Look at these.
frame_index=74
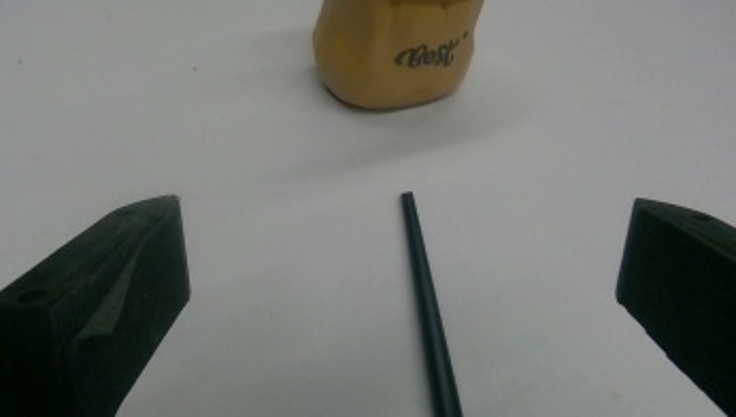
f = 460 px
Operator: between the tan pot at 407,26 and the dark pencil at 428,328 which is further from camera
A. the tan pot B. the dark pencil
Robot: A. the tan pot
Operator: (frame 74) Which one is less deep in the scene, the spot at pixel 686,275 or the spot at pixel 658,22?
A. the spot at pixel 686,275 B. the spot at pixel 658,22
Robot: A. the spot at pixel 686,275
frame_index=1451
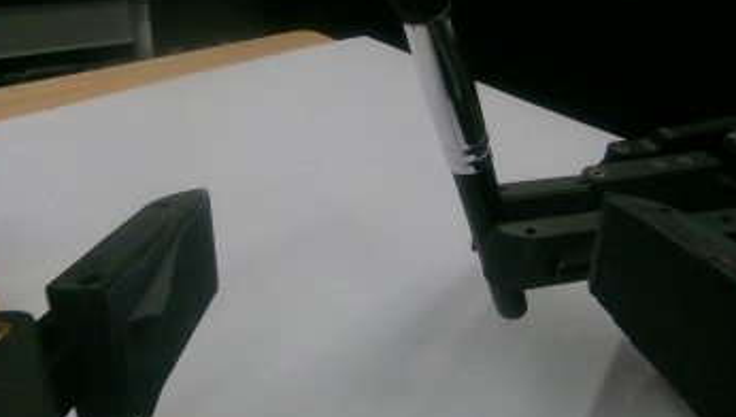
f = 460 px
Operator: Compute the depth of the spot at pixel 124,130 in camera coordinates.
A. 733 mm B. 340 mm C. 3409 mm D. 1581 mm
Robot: B. 340 mm
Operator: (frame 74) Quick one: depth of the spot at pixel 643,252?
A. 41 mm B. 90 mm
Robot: B. 90 mm
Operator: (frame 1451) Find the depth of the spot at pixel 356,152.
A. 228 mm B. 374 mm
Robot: B. 374 mm
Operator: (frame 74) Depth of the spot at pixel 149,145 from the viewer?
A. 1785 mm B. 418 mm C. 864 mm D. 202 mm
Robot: D. 202 mm
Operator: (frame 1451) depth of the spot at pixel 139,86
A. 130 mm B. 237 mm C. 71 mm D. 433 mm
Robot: D. 433 mm
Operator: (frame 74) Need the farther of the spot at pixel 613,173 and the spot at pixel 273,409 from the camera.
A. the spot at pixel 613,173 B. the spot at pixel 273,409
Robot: A. the spot at pixel 613,173
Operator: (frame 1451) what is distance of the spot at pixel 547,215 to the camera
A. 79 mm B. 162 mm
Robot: B. 162 mm
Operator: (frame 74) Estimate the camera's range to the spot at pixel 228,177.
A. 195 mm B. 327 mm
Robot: A. 195 mm
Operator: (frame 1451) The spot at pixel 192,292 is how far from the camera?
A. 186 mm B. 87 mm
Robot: B. 87 mm
